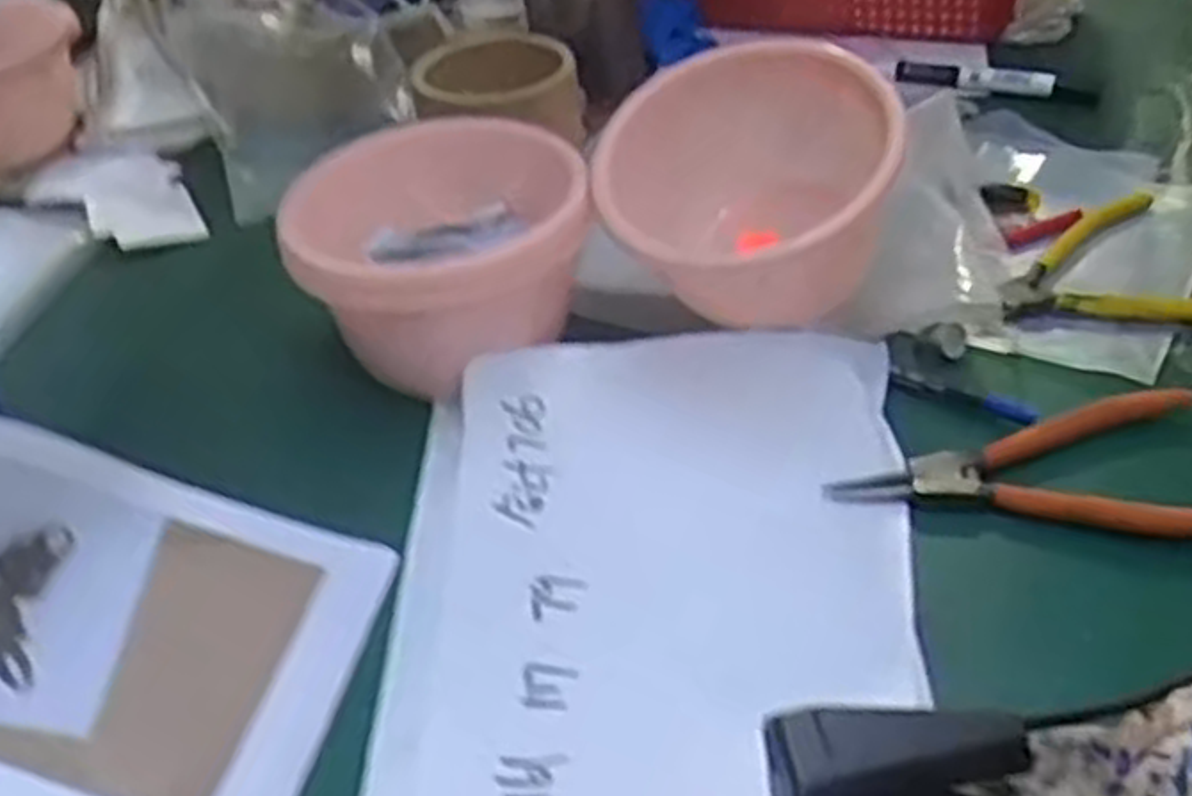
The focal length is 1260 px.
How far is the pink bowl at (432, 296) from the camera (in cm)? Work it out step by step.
Endpoints: (275, 224), (592, 224)
True size ≈ 16.2 cm
Size in pixels = 592 - 275 = 317 px
Depth = focal length · true size / size in pixels = 1260 · 16.2 / 317 = 64.4 cm
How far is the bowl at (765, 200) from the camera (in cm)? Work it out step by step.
Endpoints: (588, 170), (900, 170)
True size ≈ 15.5 cm
Size in pixels = 900 - 588 = 312 px
Depth = focal length · true size / size in pixels = 1260 · 15.5 / 312 = 62.6 cm
